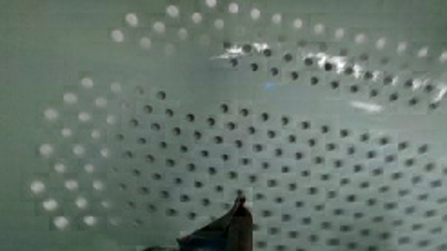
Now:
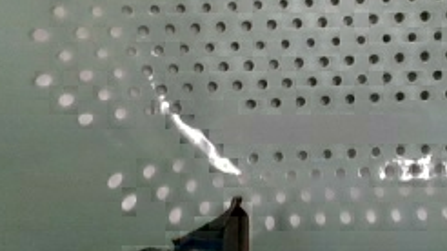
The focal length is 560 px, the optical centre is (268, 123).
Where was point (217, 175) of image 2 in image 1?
out of view
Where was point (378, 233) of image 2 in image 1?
out of view
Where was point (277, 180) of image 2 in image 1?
out of view
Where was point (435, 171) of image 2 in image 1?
out of view
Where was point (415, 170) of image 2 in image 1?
out of view
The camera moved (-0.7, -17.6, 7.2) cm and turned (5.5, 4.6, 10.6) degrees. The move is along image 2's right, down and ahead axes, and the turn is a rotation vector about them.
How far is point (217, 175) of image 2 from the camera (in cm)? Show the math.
Same point in image 1: out of view, so can't triangulate
Depth by eye: about 18.5 cm
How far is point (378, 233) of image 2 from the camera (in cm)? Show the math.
Same point in image 1: out of view, so can't triangulate
Depth by eye: about 18.6 cm
